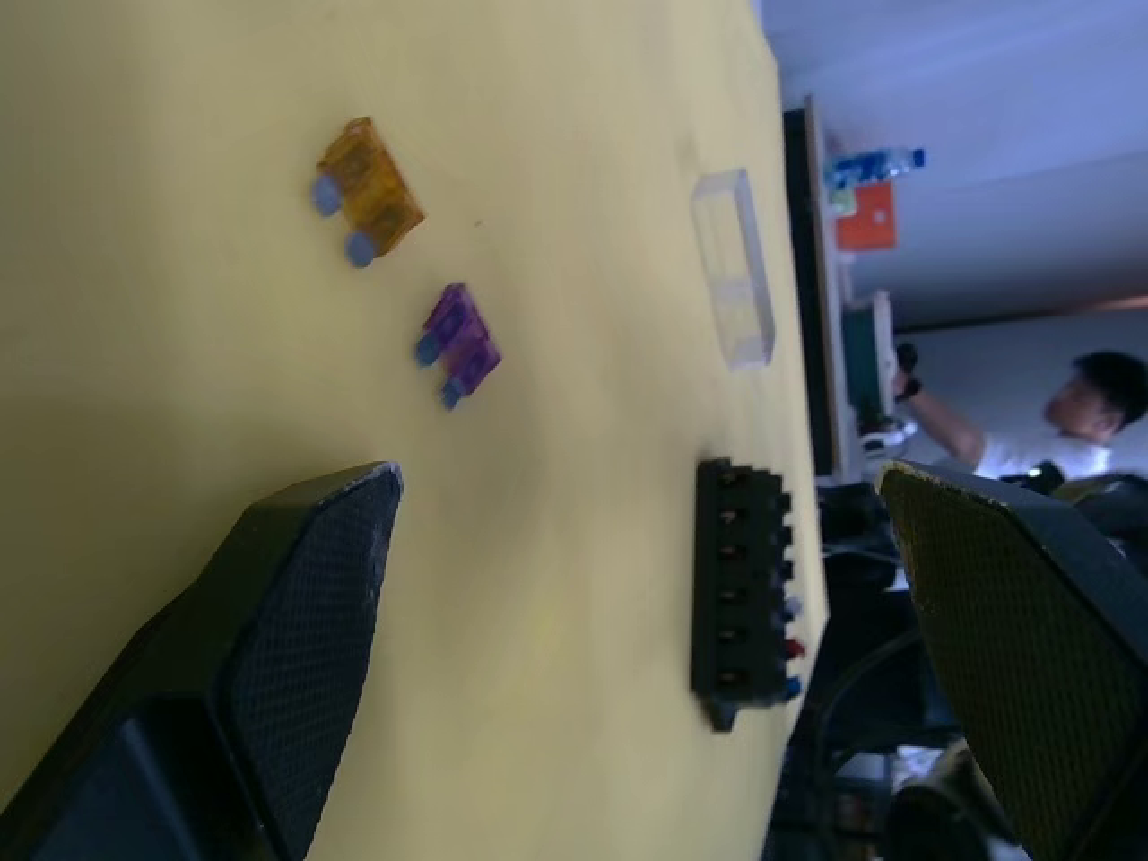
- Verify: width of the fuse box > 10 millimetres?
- Yes.
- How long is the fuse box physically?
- I make the fuse box about 93 millimetres.
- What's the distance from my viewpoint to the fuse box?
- About 270 millimetres.
